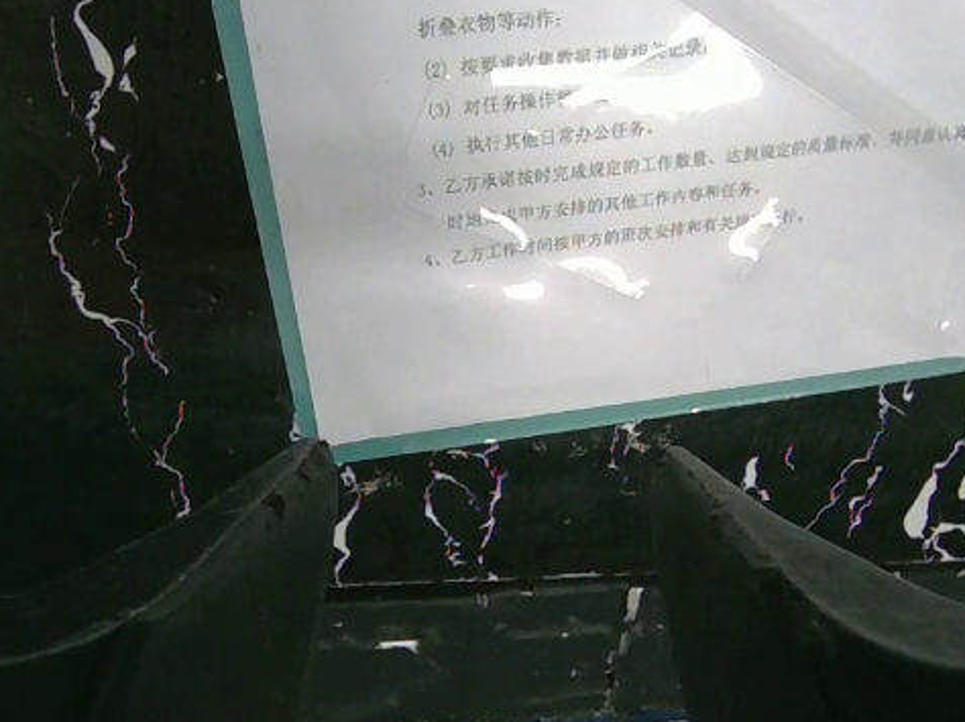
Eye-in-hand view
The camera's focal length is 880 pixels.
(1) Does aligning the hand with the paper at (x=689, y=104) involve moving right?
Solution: yes
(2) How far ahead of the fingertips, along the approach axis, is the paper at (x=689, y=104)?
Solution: 0.09 metres
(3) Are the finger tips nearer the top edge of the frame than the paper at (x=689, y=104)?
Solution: no
